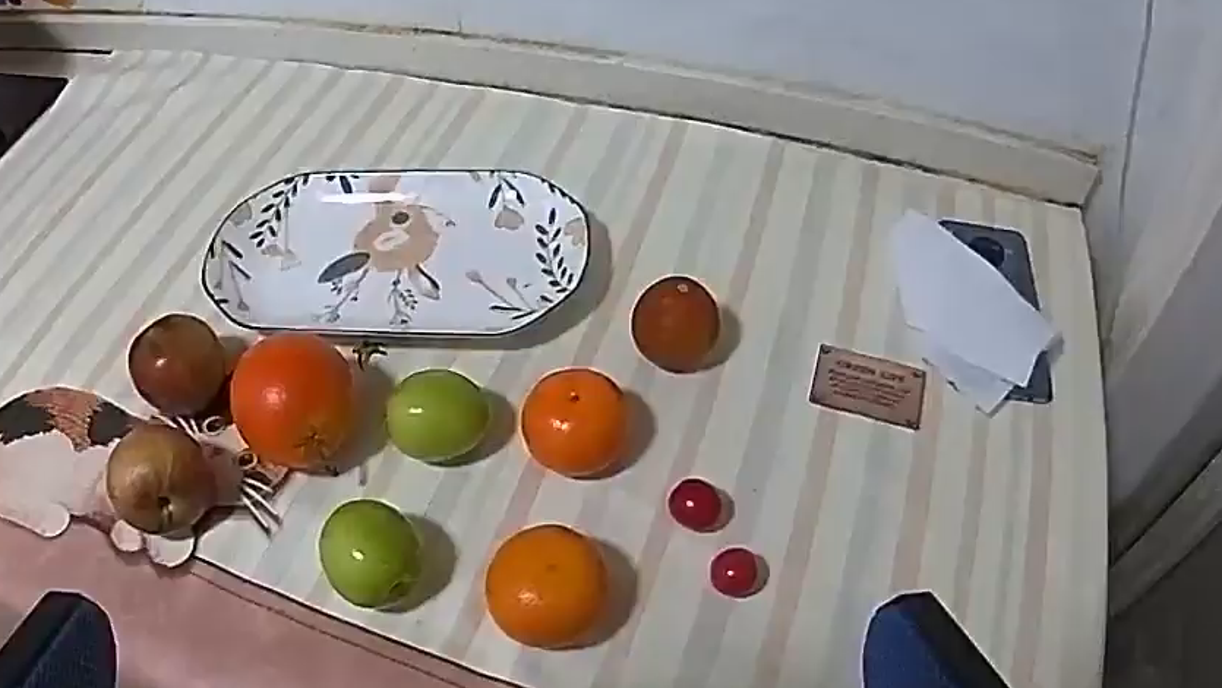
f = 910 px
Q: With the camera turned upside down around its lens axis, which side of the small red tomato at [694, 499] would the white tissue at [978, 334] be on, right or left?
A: left
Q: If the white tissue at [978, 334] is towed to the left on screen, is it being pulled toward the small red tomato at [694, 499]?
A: yes
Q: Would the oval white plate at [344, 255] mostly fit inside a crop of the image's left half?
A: yes
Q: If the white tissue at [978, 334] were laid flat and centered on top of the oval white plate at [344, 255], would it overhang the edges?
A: no
